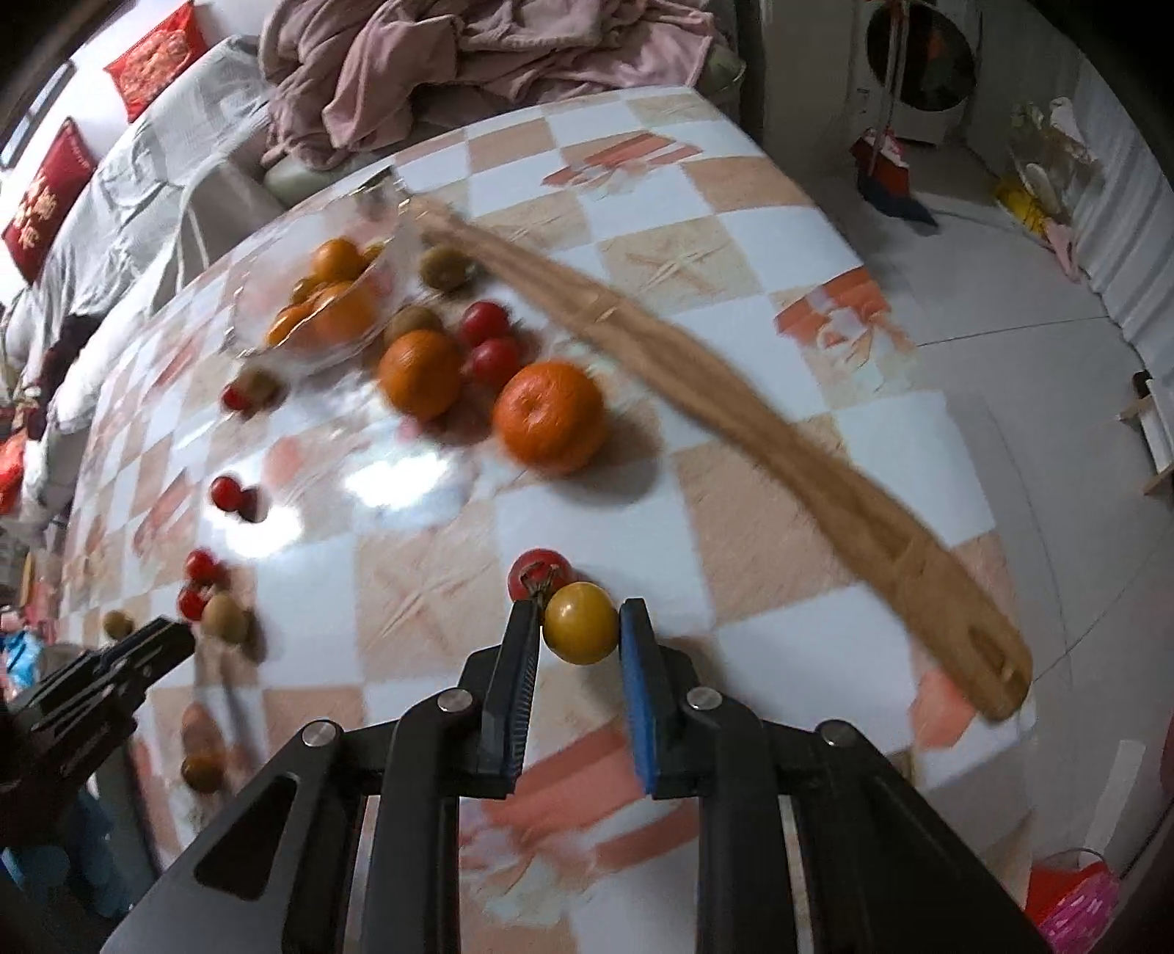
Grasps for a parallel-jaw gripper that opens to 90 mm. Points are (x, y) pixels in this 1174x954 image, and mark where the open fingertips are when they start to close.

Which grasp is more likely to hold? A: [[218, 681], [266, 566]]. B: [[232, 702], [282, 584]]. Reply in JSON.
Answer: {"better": "A", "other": "slips"}

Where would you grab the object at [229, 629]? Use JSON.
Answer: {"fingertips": [[235, 669], [241, 576]]}

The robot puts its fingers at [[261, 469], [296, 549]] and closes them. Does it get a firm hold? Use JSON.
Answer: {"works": false, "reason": "misses"}

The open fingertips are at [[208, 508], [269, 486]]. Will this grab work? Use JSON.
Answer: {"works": true}

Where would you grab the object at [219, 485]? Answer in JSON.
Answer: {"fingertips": [[223, 534], [249, 462]]}

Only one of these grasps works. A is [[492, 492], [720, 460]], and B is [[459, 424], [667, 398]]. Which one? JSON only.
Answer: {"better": "B", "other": "slips"}

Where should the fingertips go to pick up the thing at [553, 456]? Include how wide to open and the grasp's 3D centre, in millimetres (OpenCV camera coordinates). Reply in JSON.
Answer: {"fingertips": [[485, 473], [634, 396]], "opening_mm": 61, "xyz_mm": [-6, -24, 162]}

